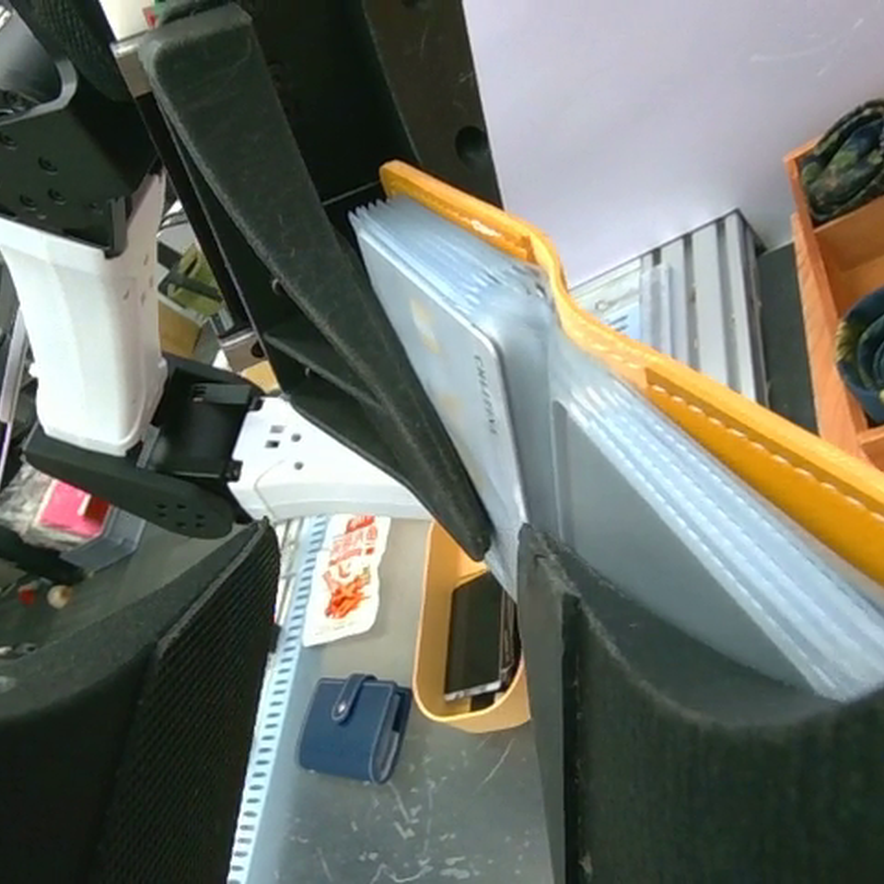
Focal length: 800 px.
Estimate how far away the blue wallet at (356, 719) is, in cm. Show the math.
Physical span ~ 7.9 cm
Edges: (342, 775), (368, 674)
Span in the image = sqrt((368 - 342)**2 + (775 - 674)**2) = 104 px
Distance from the camera = focal length * physical span / span in the image = 800 * 7.9 / 104 = 60.8 cm
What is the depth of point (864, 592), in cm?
8.2
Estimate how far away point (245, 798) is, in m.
0.715
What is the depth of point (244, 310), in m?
0.211
